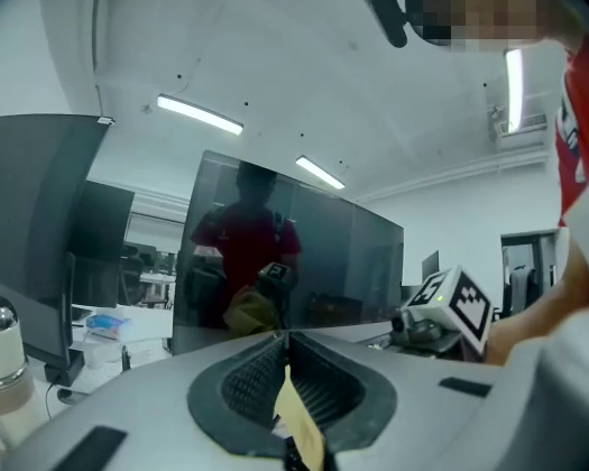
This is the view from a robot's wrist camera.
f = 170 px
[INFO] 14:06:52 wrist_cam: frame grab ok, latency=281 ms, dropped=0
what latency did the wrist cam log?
281 ms
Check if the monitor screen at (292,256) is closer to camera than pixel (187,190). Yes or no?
Yes
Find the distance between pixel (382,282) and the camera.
Roughly 0.5 m
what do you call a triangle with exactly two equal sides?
it's called an isosceles triangle.
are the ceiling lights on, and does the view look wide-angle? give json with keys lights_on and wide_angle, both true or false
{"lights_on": true, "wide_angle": true}
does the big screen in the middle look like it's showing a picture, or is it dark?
dark, just showing reflections
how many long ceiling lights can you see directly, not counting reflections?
there are three long ceiling lights.
